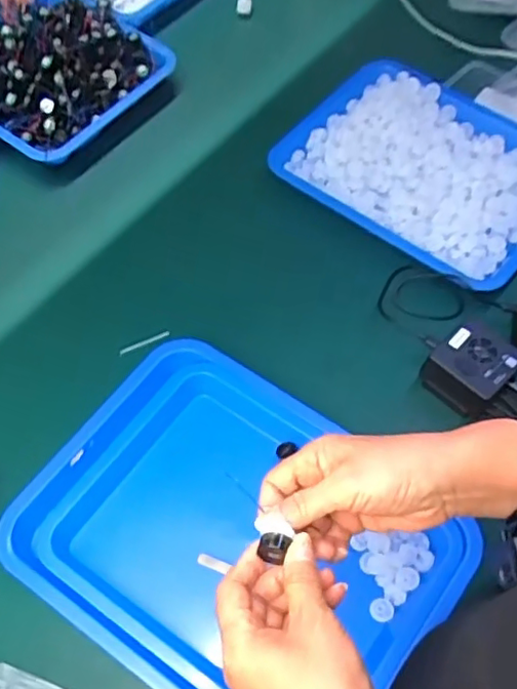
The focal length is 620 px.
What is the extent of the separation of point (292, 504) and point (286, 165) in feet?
1.844

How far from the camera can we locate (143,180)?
2.973ft

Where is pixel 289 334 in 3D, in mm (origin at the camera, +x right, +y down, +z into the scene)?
(38, -5, 807)

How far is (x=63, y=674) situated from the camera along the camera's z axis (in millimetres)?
582

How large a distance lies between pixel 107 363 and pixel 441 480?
0.539 metres

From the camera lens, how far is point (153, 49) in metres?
0.893

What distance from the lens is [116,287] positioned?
0.827 metres

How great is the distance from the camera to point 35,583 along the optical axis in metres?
0.521

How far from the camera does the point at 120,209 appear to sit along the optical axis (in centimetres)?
90.0

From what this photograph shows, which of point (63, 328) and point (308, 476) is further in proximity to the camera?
point (63, 328)

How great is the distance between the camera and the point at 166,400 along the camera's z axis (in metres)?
0.643

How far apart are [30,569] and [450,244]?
587 mm

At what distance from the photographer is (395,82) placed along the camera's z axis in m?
0.882

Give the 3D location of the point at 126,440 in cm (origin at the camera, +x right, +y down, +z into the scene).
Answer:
(-13.7, 10.2, 62.1)

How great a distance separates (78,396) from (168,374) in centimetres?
17.6

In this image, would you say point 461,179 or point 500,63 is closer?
point 461,179

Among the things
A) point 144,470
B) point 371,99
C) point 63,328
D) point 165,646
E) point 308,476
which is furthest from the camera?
point 371,99

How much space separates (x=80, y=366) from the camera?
77.8 centimetres

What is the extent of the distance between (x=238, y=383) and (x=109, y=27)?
51.7 centimetres

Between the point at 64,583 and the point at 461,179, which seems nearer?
the point at 64,583

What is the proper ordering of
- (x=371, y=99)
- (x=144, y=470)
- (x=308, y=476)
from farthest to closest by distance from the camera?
(x=371, y=99), (x=144, y=470), (x=308, y=476)

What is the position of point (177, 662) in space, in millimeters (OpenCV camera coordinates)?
(-69, 274, 486)

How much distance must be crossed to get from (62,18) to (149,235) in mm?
262
